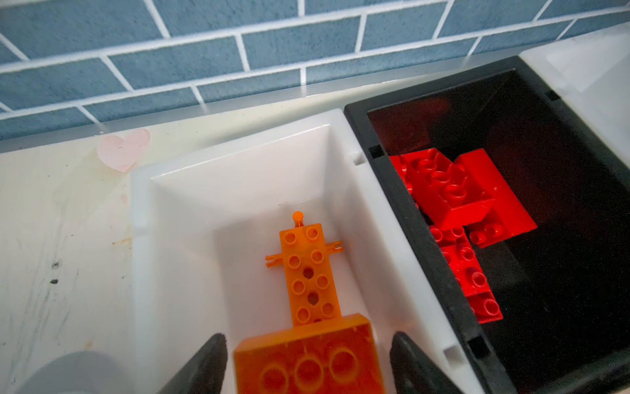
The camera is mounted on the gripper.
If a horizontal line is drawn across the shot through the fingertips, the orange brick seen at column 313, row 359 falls below it.
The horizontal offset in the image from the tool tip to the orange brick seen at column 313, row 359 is 0.002 m right.
